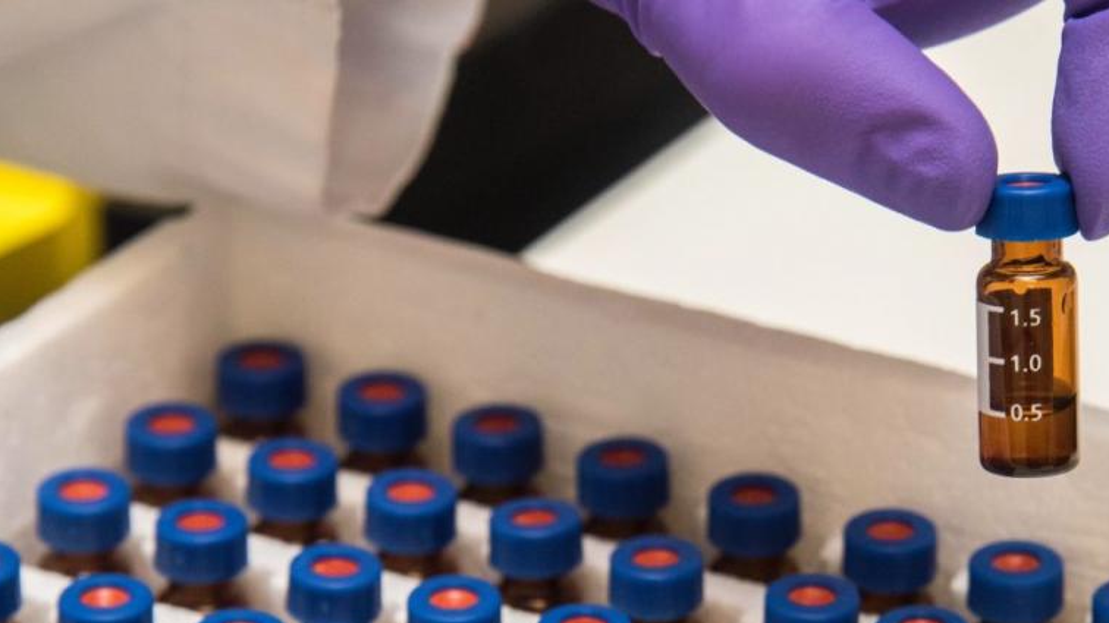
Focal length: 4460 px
the held vial seen at <1027, 329> size along longest axis: 34 mm
the held vial seen at <1027, 329> measured width: 11 mm
the held vial seen at <1027, 329> z-depth: 494 mm
